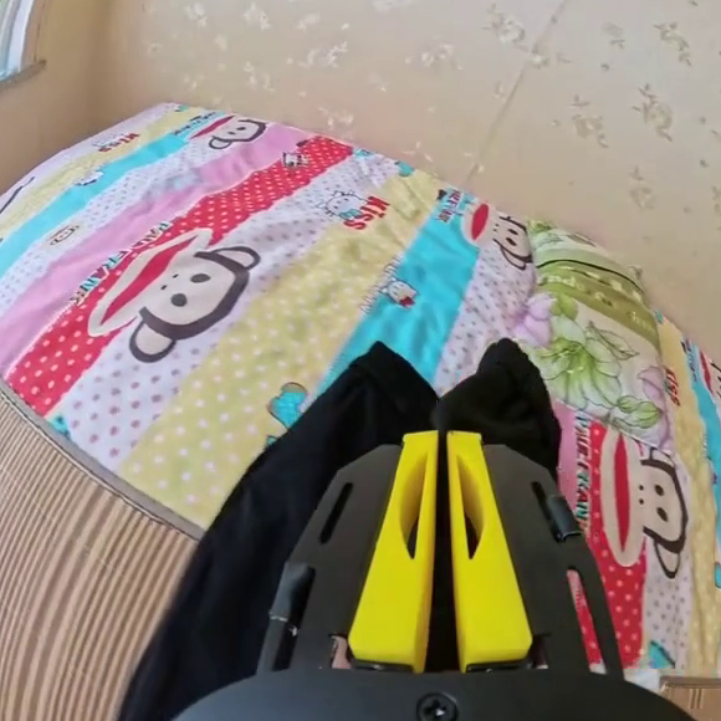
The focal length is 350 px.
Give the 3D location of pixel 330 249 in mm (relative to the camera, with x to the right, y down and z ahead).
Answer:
(-47, -161, 504)

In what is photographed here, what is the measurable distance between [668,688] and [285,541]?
471mm

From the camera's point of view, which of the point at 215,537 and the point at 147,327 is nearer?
the point at 215,537

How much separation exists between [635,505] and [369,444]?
0.360 m

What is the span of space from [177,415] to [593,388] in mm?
513

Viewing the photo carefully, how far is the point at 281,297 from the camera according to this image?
1.399 feet

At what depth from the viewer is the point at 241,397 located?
0.332 m

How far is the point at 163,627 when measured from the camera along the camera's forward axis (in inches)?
7.54

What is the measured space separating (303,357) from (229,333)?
8.8 cm

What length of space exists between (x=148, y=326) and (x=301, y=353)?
0.181 m

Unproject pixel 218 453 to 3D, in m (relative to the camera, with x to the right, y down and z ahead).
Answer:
(-0.129, 0.076, 0.293)

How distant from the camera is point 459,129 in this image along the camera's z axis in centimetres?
66.2

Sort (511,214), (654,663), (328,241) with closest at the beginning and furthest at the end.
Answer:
(654,663) < (328,241) < (511,214)

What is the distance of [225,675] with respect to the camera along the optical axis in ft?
0.573

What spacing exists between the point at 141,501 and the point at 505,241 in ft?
2.266

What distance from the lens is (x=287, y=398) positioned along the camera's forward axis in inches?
13.39

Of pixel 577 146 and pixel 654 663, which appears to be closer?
pixel 654 663

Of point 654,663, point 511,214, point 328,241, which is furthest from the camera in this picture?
point 511,214

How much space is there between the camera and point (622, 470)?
0.352 metres

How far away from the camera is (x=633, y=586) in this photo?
0.832ft

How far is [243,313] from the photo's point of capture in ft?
1.310

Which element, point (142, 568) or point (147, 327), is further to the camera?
point (147, 327)

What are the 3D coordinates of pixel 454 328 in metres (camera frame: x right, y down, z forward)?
(0.123, -0.045, 0.456)
